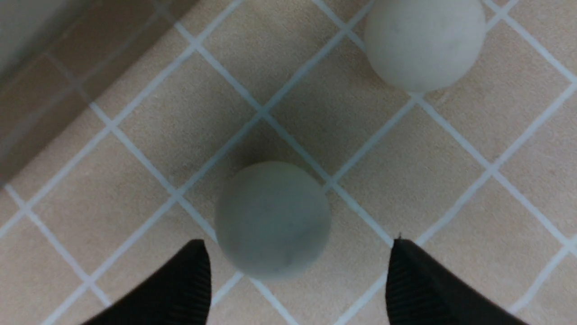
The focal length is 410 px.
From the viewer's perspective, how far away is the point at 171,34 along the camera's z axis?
0.540 feet

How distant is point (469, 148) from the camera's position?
15.7 centimetres

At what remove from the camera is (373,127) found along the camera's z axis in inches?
6.25

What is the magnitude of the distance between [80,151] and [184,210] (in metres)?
0.048

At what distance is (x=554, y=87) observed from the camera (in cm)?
15.7

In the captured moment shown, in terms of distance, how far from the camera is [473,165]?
15.6 cm

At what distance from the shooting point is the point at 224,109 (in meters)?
0.162

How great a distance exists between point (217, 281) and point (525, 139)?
0.425 ft

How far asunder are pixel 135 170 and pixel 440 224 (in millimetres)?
120

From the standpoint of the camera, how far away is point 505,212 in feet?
0.505

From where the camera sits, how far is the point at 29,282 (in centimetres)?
15.9

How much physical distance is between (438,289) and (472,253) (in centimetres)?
7.6

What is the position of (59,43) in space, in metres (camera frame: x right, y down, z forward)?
(-0.093, -0.050, 0.164)

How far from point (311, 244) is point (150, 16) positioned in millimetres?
112

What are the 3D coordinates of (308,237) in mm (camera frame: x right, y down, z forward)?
(5, 21, 122)

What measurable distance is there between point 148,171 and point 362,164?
8.4cm

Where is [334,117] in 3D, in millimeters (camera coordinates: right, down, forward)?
(17, -20, 160)

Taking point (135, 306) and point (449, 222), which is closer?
point (135, 306)

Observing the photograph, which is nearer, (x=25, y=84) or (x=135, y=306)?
(x=135, y=306)

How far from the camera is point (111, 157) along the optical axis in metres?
0.162

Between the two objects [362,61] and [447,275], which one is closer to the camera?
[447,275]
